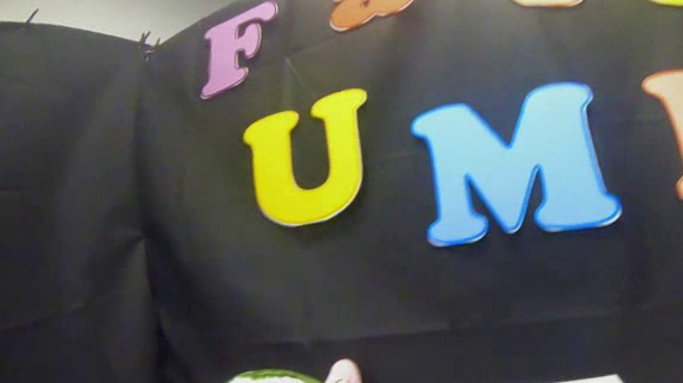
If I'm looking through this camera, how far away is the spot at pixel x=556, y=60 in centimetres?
Roughly 67.3 cm from the viewpoint.
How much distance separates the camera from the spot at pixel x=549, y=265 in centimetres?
61.1 cm, roughly.
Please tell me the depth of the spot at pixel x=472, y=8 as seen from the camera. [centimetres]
It's about 77.9 cm away.
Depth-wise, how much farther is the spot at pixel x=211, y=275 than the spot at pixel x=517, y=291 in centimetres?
About 33.2 cm.
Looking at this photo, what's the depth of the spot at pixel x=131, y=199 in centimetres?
Roughly 116.7 cm from the viewpoint.
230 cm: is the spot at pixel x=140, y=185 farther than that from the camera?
Nope
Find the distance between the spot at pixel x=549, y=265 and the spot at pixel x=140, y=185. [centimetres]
I'd say 121.7 cm.
